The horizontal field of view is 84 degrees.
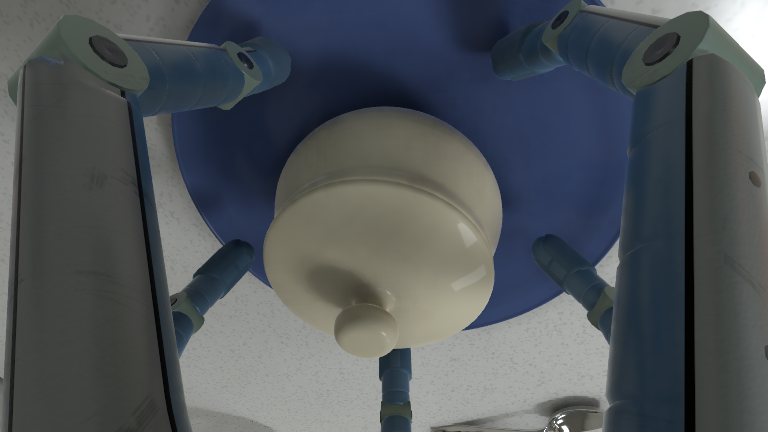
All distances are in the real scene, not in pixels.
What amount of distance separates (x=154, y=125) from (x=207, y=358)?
199mm

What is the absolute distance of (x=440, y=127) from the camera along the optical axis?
0.143m

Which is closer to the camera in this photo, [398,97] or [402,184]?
[402,184]

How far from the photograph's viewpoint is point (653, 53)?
66mm

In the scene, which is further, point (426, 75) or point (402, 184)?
point (426, 75)

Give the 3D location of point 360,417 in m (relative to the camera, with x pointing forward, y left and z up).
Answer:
(0.357, 0.020, -0.169)

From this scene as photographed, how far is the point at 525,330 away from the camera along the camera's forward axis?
264 millimetres

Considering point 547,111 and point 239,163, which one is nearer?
point 547,111

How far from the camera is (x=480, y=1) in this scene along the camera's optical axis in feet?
0.474

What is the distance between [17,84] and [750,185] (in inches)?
3.84

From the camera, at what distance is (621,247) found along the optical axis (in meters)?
0.053

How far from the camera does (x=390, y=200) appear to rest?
121 mm

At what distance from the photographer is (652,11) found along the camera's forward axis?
5.91 inches

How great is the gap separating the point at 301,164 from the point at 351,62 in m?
0.052

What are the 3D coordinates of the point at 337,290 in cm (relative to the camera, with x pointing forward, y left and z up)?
(13.7, 1.5, -2.4)

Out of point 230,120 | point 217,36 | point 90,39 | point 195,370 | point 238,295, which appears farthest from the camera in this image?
point 195,370

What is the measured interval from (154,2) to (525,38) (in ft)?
0.471

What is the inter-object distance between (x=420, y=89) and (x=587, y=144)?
7.1 cm

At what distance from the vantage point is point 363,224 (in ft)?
0.406

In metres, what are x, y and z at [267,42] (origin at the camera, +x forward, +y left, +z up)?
(0.135, 0.037, 0.055)

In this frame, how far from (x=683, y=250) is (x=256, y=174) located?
0.185m

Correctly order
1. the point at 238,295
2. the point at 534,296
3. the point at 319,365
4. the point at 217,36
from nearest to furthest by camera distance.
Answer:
the point at 217,36
the point at 534,296
the point at 238,295
the point at 319,365

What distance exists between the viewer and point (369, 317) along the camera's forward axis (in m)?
0.120
